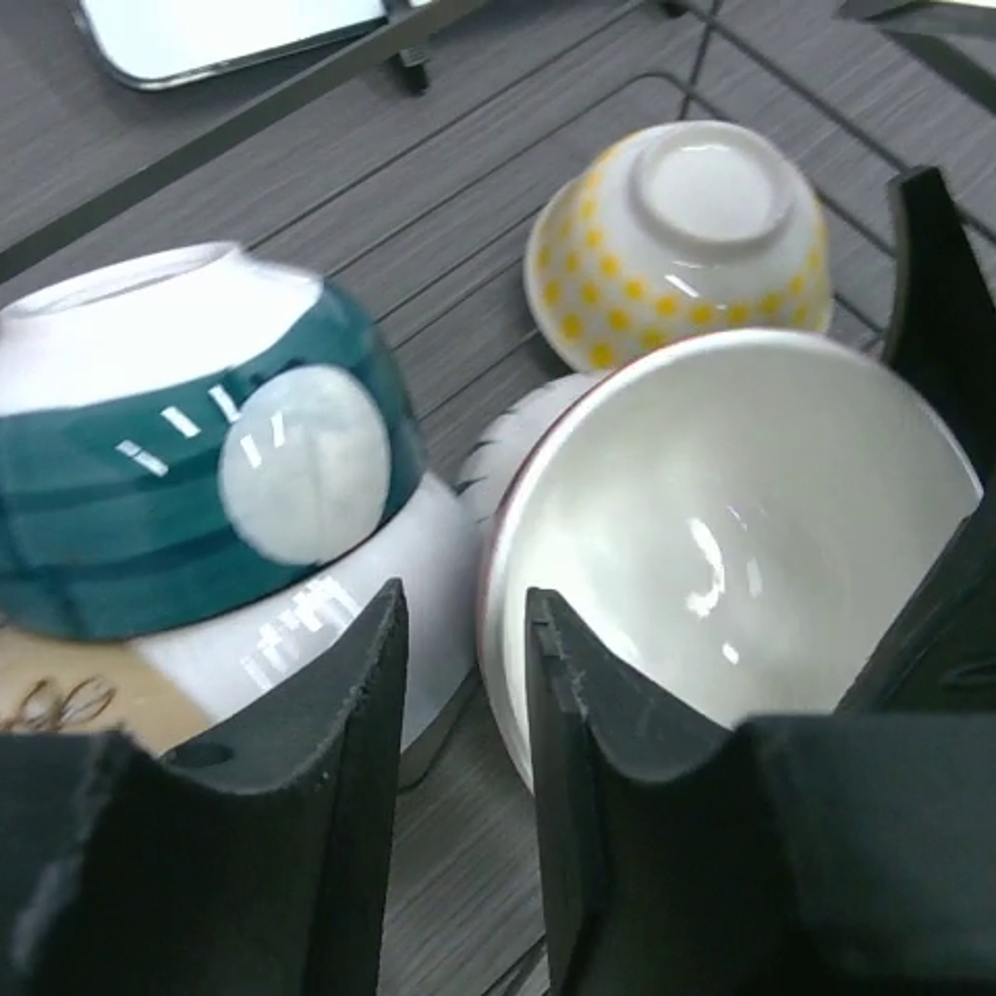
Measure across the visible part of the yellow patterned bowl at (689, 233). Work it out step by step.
Real size ≈ 11.0 cm
Edges: (526, 266), (822, 214)
Size in the image = √((822 − 526)² + (266 − 214)²) = 301 px
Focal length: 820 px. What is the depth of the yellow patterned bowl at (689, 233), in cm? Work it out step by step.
Distance from the camera = focal length × real size ÷ size in the image = 820 × 11.0 ÷ 301 = 30.0 cm
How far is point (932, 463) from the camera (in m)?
0.197
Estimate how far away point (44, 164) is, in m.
0.372
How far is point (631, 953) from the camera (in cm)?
6.6
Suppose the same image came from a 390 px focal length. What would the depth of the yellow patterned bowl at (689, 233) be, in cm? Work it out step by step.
Distance from the camera = focal length × real size ÷ size in the image = 390 × 11.0 ÷ 301 = 14.3 cm
